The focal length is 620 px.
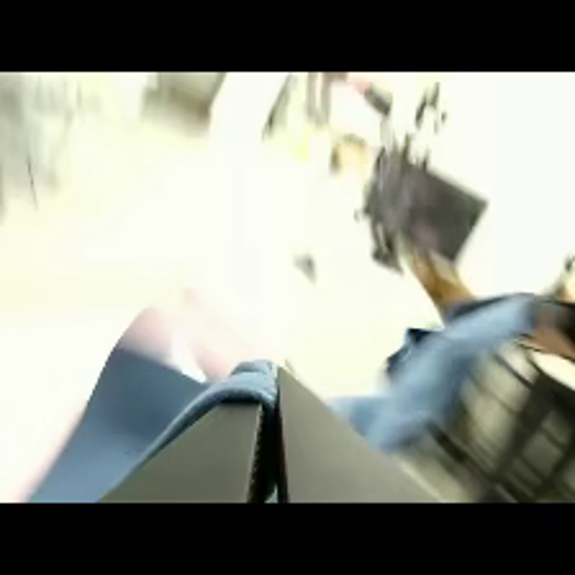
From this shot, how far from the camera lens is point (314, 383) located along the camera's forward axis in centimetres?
146.7
